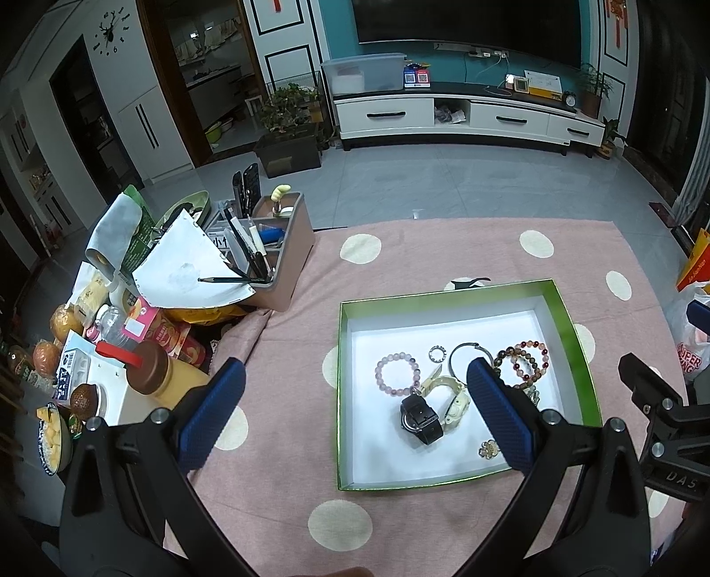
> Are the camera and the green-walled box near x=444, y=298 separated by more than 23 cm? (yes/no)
Yes
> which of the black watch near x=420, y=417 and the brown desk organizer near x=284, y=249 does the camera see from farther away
The brown desk organizer
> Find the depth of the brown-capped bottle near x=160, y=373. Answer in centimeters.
21.9 cm
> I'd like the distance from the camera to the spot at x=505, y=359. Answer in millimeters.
308 mm
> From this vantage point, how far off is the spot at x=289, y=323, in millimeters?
393 mm
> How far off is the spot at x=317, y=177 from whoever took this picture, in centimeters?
152.6 cm
